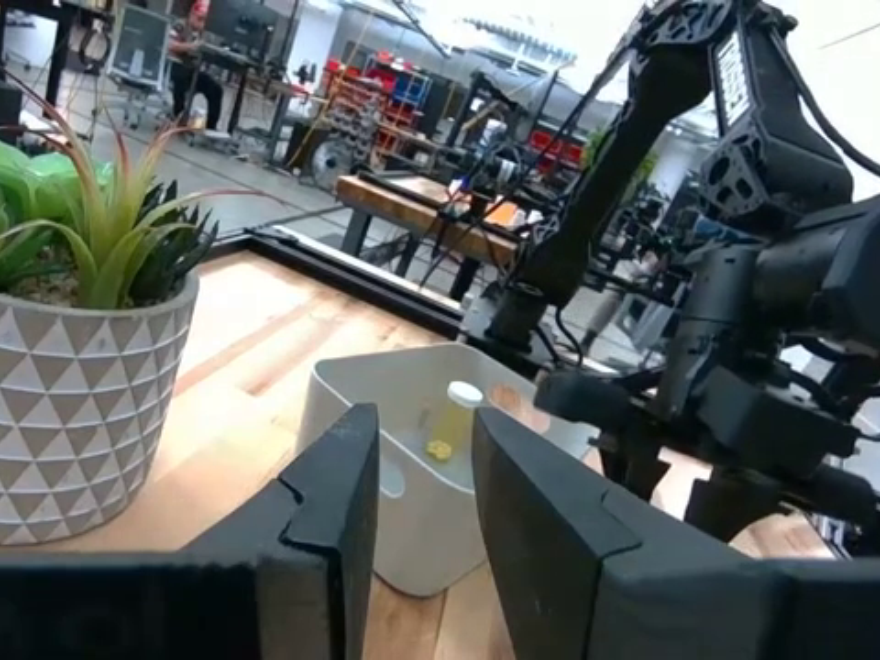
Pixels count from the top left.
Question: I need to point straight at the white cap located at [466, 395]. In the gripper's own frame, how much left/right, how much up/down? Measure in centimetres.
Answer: 5.5 right and 13.9 down

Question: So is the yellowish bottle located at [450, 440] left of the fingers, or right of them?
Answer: right

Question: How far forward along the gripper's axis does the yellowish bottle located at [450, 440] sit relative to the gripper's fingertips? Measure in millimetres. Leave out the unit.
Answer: 309

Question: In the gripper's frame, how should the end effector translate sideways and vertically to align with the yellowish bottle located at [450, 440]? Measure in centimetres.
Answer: 4.4 right and 17.9 down

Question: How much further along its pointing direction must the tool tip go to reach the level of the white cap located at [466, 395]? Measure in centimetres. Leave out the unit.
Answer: 31.0

